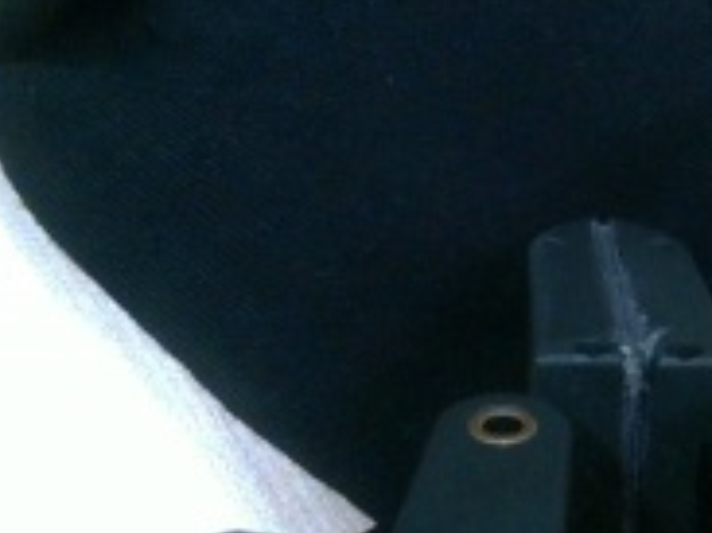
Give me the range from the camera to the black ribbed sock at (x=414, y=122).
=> about 10.7 cm
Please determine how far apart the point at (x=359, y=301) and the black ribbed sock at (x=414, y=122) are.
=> about 2.5 cm
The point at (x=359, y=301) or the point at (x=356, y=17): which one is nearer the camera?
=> the point at (x=359, y=301)
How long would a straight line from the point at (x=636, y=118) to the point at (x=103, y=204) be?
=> about 6.7 cm
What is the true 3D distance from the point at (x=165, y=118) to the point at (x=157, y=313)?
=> about 2.5 cm
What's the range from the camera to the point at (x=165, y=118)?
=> about 11.3 cm
